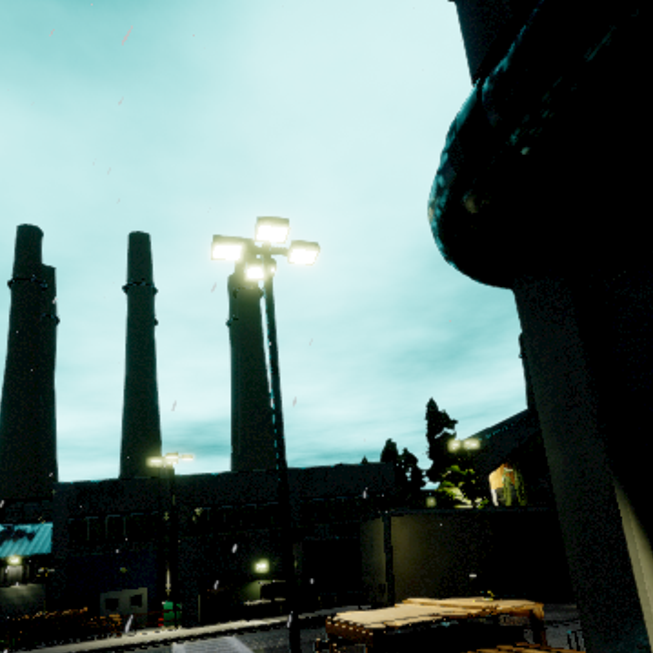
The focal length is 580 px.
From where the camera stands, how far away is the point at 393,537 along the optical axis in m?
16.8

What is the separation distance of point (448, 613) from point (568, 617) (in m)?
15.5

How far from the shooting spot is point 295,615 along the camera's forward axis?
10.8 m

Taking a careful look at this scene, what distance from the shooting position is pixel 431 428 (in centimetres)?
4358

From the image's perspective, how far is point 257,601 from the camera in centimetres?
3249

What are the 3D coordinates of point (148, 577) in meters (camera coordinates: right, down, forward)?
(-12.16, 17.59, 39.14)

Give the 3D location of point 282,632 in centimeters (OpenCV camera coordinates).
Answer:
(-202, 1474, 2636)

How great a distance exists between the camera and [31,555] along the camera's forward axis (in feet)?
128

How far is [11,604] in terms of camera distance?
42992 mm

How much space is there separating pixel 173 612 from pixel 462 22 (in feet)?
107

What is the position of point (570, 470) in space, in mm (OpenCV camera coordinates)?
(2494, 1496, 5632)

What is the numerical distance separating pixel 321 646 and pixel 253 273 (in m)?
8.70

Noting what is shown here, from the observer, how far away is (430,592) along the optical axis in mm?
16379

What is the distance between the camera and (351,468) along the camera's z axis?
4573cm

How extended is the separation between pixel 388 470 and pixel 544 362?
41.8m

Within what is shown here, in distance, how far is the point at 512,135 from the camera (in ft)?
17.4
